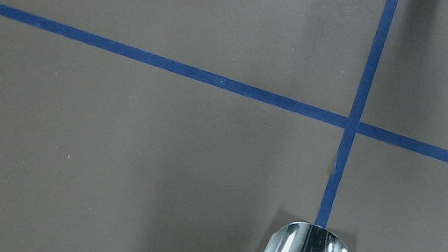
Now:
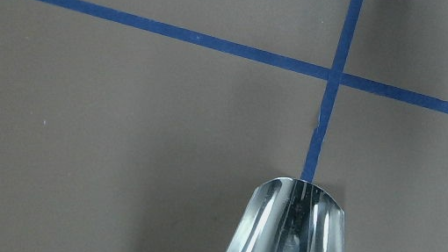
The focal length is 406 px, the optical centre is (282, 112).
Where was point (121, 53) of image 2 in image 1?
[147, 92]
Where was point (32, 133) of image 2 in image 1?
[56, 166]
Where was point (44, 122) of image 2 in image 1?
[68, 156]
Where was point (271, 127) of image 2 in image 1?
[288, 172]
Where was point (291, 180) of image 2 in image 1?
[306, 225]
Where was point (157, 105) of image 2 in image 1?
[179, 145]
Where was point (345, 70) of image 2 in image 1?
[362, 119]
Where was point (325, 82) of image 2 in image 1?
[342, 129]
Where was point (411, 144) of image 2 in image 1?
[423, 195]
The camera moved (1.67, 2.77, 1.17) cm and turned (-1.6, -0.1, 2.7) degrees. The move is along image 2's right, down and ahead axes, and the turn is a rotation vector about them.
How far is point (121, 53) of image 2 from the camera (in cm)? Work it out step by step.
Same point in image 1: (147, 92)
Lens distortion: small
Corrected for the turn = (147, 92) rotated by (1.6, 0.1, -2.7) degrees = (147, 87)
Shift in y = 87 - 53 = 34 px
Pixels from centre = 87 - 112 = -25 px
Depth = (focal length * move down - pixels from centre * move ahead) / shift = (406 * 2.77 - (-25) * 1.17) / 34 = (1124.62 - (-29.25)) / 34 = 1153.87 / 34 = 33.9 cm
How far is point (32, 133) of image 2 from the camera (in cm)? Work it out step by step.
Same point in image 1: (56, 166)
Lens distortion: small
Corrected for the turn = (56, 166) rotated by (1.6, 0.1, -2.7) degrees = (60, 165)
Shift in y = 165 - 133 = 32 px
Pixels from centre = 165 - 112 = 53 px
Depth = (focal length * move down - pixels from centre * move ahead) / shift = (406 * 2.77 - 53 * 1.17) / 32 = (1124.62 - 62.01) / 32 = 1062.61 / 32 = 33.2 cm
